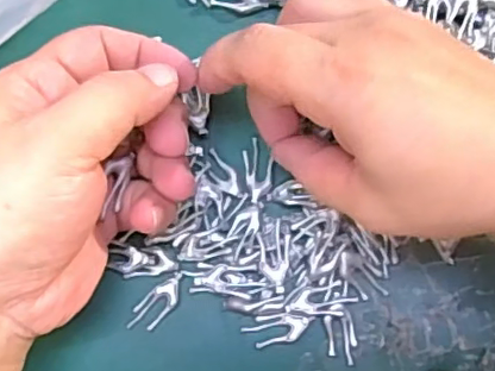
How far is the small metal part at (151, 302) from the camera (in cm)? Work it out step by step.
Endpoints: (129, 328), (182, 276)
True size ≈ 3.0 cm
Size in pixels = √((182 − 129)² + (328 − 276)²) = 74 px
Focal length ≈ 680 px
Depth = focal length × true size ÷ size in pixels = 680 × 3.0 ÷ 74 = 27.6 cm
